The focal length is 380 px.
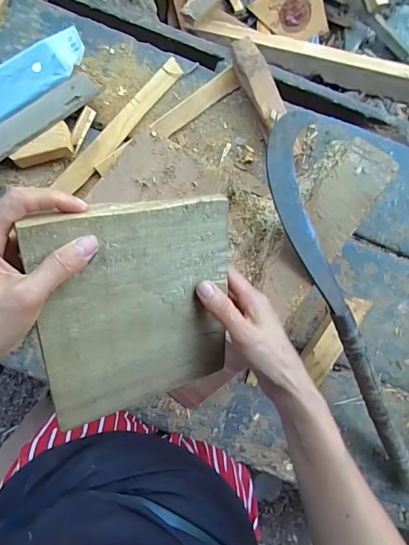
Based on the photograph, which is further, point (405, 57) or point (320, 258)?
point (405, 57)

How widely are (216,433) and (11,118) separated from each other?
65.0 cm

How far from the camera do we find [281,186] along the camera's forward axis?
47.2cm

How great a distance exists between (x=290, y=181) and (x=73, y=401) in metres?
0.35

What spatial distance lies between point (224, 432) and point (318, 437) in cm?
37.1

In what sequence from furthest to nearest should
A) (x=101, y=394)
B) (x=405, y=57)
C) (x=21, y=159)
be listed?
(x=405, y=57) > (x=21, y=159) > (x=101, y=394)

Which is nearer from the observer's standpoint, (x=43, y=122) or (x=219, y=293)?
(x=219, y=293)

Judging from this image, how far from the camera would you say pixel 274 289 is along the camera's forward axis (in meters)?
0.52

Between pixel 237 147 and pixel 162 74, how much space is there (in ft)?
0.61

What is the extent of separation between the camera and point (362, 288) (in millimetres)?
689

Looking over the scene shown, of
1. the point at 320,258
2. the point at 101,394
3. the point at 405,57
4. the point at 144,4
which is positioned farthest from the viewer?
the point at 405,57

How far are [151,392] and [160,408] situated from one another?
0.31m

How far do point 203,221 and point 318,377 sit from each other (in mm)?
442

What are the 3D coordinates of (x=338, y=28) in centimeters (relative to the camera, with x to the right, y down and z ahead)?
(44.9, -81.9, 130.3)

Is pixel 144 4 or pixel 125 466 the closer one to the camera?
pixel 125 466

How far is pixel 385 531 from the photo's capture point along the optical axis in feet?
1.01

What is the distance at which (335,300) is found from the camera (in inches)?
20.87

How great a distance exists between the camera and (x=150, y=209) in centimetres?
28.7

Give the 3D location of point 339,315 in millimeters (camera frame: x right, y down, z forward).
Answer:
(188, 61, 534)

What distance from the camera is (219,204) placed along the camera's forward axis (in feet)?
1.04

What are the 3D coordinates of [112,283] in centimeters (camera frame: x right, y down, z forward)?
(-7.2, 0.9, 29.5)

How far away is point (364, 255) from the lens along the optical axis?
0.70 meters

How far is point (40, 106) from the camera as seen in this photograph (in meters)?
0.65
